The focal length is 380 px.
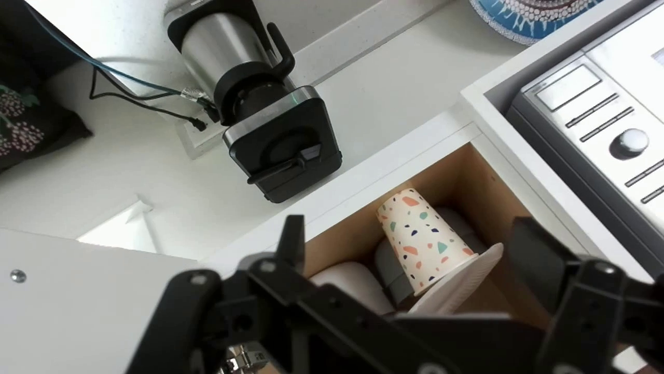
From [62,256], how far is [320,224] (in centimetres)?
25.1

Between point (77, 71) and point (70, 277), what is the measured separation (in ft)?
3.410

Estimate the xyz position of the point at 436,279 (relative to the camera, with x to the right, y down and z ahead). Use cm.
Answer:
(11.0, 9.9, 41.4)

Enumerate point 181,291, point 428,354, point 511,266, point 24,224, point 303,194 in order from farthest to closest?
1. point 24,224
2. point 303,194
3. point 511,266
4. point 181,291
5. point 428,354

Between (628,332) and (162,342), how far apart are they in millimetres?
130

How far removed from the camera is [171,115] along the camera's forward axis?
88.9 cm

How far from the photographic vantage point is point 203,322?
92 mm

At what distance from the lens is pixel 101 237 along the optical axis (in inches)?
35.43

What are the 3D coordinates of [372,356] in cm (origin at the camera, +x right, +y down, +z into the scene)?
(0.7, 3.2, 7.3)

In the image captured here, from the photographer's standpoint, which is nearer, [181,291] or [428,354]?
[428,354]

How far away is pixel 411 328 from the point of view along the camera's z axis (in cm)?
9.3

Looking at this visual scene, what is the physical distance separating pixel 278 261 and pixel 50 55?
1198 millimetres

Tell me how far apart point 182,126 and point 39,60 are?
17.10 inches

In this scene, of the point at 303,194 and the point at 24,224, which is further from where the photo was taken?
the point at 24,224

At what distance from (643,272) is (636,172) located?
0.349 feet

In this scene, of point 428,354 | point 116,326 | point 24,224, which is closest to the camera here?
point 428,354

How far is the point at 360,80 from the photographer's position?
3.008 ft

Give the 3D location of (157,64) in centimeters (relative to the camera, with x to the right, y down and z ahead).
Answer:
(-35.8, -25.0, 76.5)

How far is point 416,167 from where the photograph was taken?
17.84 inches

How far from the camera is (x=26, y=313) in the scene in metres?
0.234

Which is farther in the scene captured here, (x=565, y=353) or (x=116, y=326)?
(x=116, y=326)

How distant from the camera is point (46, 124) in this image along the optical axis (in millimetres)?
922

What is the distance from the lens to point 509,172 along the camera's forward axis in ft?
1.420
